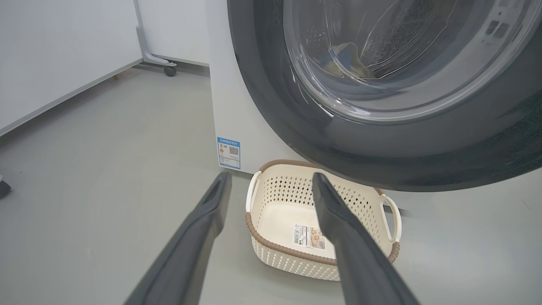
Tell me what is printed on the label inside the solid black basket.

The basket isn't solid black; it is cream with holes in its sides and a brown rim, and the print on its label is too small to read.

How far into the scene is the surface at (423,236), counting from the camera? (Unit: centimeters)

54.6 centimetres

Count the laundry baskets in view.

There is one basket.

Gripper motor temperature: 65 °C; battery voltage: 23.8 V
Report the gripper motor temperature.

65 °C

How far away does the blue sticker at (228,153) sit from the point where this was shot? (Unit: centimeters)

59.0 centimetres

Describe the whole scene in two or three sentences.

A front-loading washing machine with a dark round door frame stands on a pale grey floor, with a cream perforated basket in front of it. Two dark gripper fingers reach in from the bottom of the view. White panels, one with a caster near its base, are at the upper left.

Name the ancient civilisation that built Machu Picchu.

The Inca

